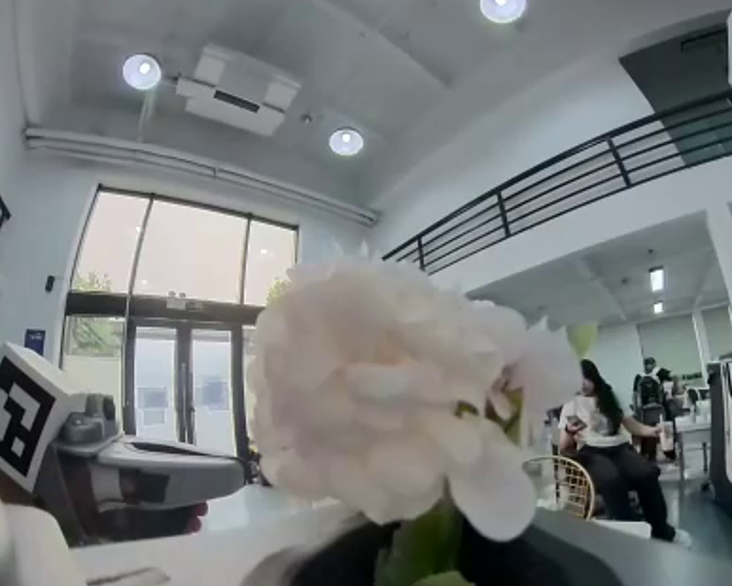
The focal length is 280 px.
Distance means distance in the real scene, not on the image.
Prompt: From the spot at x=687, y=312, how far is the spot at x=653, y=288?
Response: 1.4 m

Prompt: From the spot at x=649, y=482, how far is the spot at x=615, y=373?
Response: 4.4 m

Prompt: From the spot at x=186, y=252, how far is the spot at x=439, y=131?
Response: 4.4 m

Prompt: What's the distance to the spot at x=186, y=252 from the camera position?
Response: 4.5 m

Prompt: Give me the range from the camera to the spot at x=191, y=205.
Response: 4.7 m

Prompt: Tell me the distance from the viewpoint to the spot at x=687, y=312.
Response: 3.1 m

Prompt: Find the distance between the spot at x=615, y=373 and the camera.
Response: 3.9 m

